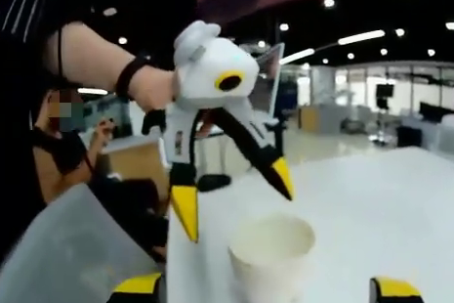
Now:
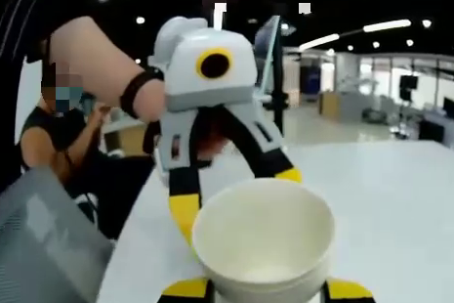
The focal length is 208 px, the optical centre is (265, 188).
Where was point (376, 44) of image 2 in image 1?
[351, 55]
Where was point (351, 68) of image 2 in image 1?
[327, 81]
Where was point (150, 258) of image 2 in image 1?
[212, 267]
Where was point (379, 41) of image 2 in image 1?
[353, 52]
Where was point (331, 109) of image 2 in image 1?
[310, 123]
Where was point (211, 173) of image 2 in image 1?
[234, 191]
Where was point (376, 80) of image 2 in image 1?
[352, 91]
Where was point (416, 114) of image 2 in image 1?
[393, 121]
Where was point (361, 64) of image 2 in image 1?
[336, 76]
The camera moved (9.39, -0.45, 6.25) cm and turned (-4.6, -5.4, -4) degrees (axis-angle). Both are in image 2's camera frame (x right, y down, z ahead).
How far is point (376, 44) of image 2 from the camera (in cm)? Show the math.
In image 1: (351, 55)
Lens distortion: too large to triangulate
Depth by eye ≈ 403.9 cm
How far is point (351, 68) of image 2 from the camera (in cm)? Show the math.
In image 1: (327, 81)
Lens distortion: too large to triangulate
Depth by eye ≈ 465.6 cm
